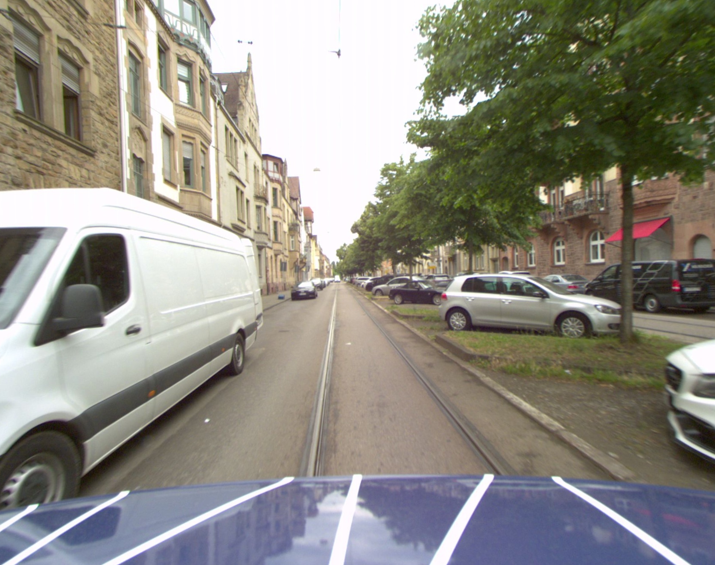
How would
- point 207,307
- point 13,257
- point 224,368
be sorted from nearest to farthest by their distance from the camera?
point 13,257 < point 207,307 < point 224,368

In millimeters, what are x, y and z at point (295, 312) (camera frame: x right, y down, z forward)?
(-3163, 1521, 19912)

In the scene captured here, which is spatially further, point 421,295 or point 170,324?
point 421,295

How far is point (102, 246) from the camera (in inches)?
131

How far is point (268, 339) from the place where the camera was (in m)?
11.4

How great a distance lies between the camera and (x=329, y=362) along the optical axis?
25.4 ft

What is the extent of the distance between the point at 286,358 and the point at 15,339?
6.24m

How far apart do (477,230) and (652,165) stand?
878 cm

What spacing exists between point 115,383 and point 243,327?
12.6 feet

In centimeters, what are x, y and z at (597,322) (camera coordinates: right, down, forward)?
(483, 80, 778)

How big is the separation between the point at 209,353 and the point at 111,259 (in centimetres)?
223

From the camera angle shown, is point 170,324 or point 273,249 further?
point 273,249

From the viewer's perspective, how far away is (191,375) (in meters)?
4.57

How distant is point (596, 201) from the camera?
2294cm

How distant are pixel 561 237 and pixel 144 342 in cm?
2838

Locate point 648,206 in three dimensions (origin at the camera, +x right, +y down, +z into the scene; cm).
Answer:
(1381, -360, 1838)

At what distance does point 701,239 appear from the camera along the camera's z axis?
54.6 ft

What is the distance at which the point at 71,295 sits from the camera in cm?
280

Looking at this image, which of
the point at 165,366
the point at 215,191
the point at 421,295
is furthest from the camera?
the point at 215,191

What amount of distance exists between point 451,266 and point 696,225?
35.8 meters

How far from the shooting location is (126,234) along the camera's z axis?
12.3ft

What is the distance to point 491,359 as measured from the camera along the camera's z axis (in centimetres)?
653
